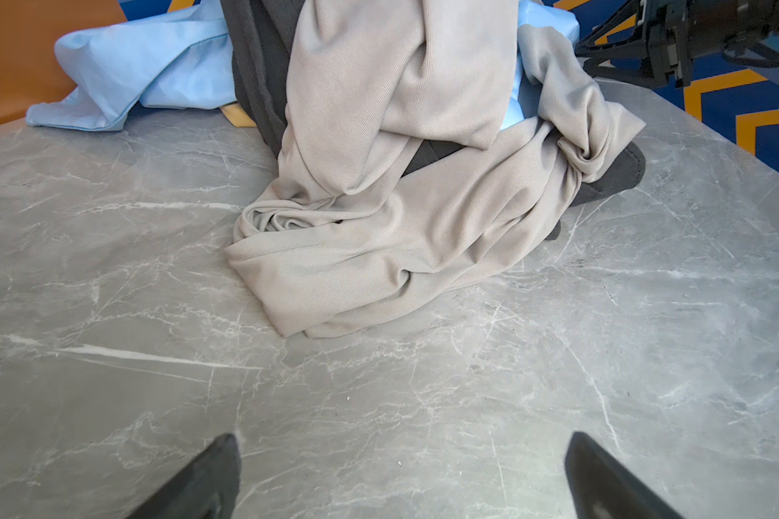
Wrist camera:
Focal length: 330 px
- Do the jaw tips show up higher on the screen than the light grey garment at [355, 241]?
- No.
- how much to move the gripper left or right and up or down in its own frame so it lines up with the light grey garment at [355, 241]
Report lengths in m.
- Left by 0.039 meters and down by 0.021 meters.
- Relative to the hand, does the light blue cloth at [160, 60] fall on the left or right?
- Left.
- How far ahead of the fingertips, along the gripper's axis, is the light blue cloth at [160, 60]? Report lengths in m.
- About 0.257 meters.
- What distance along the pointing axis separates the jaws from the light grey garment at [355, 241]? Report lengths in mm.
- About 190 millimeters.
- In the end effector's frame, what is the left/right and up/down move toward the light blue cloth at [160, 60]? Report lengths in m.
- Left by 0.200 meters and up by 0.104 meters.
